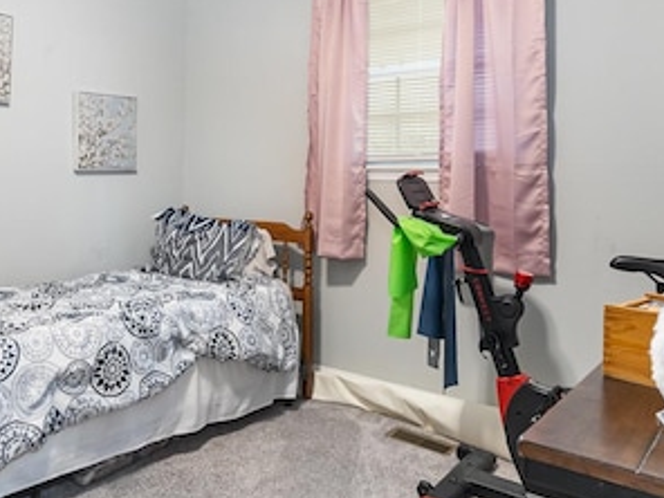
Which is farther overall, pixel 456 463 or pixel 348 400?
pixel 348 400

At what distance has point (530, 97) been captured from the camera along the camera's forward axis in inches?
113

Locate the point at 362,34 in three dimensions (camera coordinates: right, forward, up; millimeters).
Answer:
(141, 3292, 1089)

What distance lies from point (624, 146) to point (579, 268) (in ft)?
1.70

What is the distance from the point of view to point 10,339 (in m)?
2.09

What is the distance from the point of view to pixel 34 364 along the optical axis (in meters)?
2.12

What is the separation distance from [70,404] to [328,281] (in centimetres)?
168

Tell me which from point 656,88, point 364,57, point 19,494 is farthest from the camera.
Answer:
point 364,57

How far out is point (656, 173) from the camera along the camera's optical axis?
2796 mm

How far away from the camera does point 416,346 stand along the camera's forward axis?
336 centimetres

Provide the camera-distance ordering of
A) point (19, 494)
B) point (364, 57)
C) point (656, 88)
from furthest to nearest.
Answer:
point (364, 57)
point (656, 88)
point (19, 494)

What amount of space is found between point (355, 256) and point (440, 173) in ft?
2.04

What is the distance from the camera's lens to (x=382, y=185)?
11.2ft

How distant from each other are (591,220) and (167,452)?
201cm

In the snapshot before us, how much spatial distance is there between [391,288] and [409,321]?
157mm

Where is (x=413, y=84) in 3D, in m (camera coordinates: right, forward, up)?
(0.38, 3.27, 0.82)

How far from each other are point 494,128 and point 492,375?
3.59 ft

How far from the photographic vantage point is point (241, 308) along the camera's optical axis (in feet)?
9.89

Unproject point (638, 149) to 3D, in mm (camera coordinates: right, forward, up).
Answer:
(1169, 2815, 411)

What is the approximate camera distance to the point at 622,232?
9.41 feet

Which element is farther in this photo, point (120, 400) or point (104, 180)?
point (104, 180)

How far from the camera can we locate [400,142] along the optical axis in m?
3.34

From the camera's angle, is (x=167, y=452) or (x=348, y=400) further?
(x=348, y=400)
